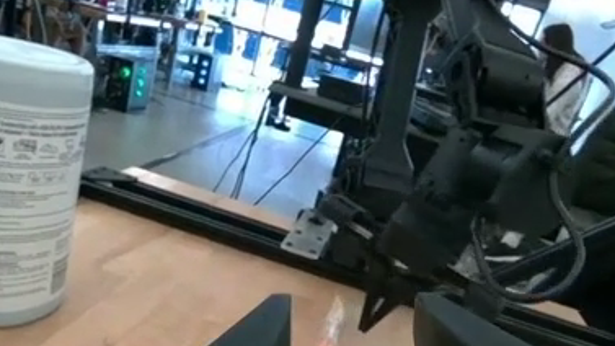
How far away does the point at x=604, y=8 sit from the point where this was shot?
Depth: 484.3 centimeters.
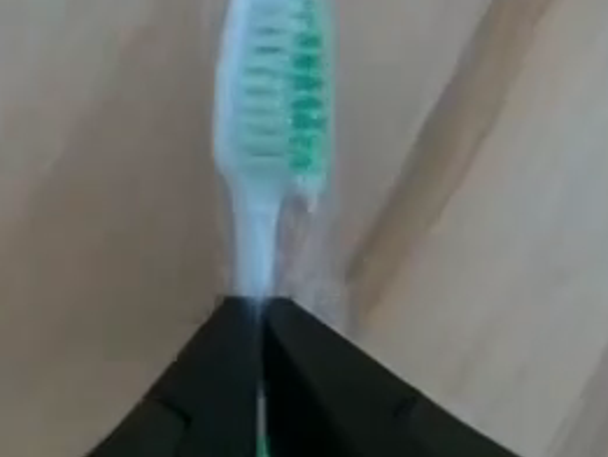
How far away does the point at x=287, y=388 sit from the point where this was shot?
Depth: 8.6 centimeters.
